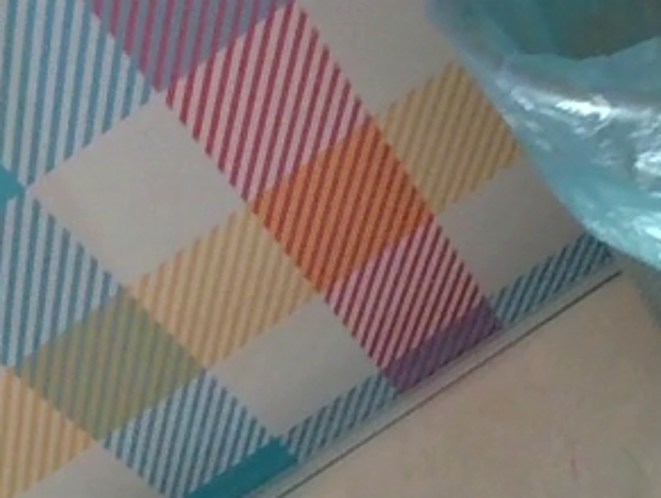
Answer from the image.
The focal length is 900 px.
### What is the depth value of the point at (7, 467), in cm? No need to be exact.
approx. 57 centimeters

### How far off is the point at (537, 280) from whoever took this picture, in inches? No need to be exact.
approx. 25 inches

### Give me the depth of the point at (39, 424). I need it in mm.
approx. 556 millimeters

